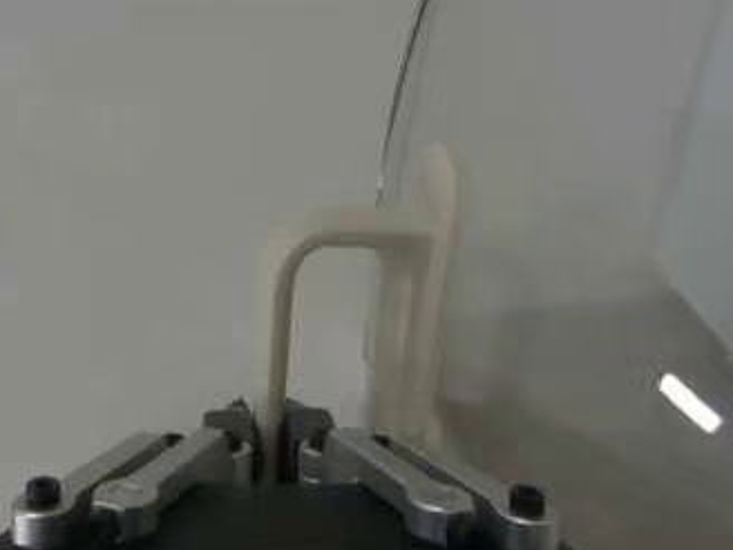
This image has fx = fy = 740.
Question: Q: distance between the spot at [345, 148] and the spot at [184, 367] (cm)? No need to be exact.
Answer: 26 centimeters

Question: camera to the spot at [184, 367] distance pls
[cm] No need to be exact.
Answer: 67 centimeters

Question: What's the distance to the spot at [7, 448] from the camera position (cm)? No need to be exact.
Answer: 70 centimeters

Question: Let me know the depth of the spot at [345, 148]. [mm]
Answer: 568 millimeters

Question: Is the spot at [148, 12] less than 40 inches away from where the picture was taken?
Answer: yes

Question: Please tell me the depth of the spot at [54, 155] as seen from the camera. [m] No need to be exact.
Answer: 0.54 meters

